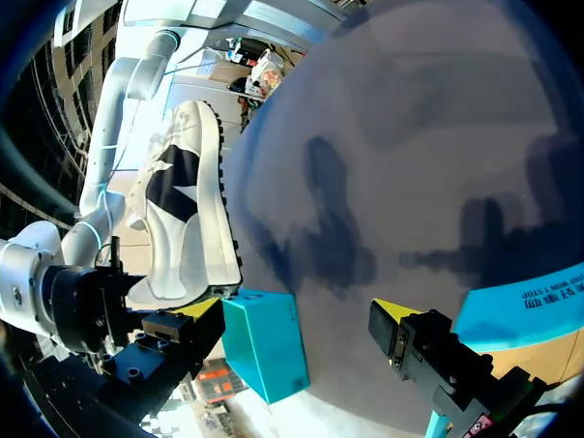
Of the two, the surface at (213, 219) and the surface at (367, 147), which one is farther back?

The surface at (367, 147)

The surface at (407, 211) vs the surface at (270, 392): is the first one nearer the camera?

Yes

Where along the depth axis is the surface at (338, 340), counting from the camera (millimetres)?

377 mm

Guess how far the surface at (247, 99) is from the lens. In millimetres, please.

2526 mm

